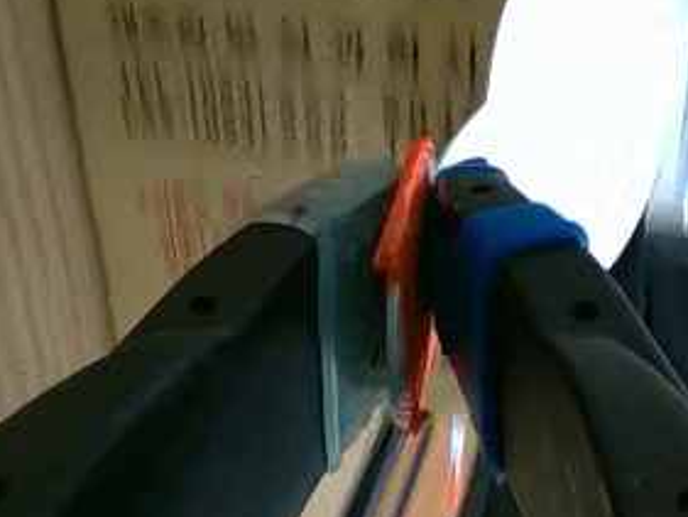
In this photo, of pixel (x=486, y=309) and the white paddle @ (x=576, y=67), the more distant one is the white paddle @ (x=576, y=67).
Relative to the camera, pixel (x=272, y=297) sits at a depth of 9 centimetres.
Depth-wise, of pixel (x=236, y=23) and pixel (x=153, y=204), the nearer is pixel (x=236, y=23).
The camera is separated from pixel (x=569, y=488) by 8 centimetres.
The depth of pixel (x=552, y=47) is 15 centimetres.
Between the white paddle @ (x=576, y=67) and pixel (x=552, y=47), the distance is 1 centimetre.
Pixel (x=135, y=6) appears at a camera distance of 17 centimetres.
